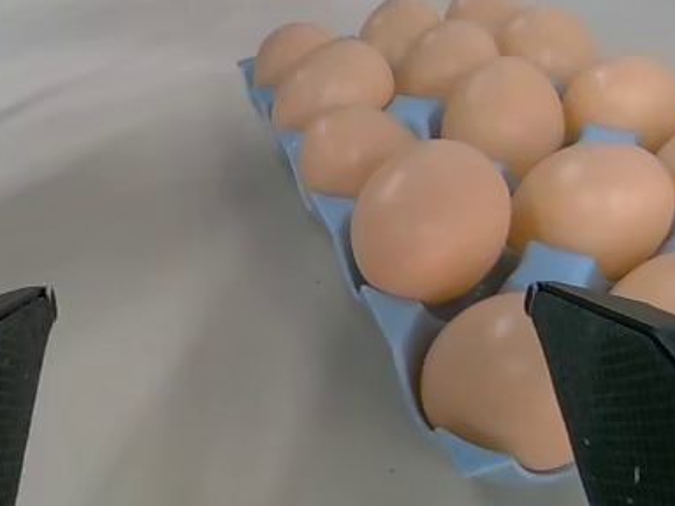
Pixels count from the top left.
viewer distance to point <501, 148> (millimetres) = 233
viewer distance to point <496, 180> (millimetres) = 192
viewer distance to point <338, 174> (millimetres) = 219
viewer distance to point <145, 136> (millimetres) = 335
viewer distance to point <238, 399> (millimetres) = 200
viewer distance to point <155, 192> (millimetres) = 293
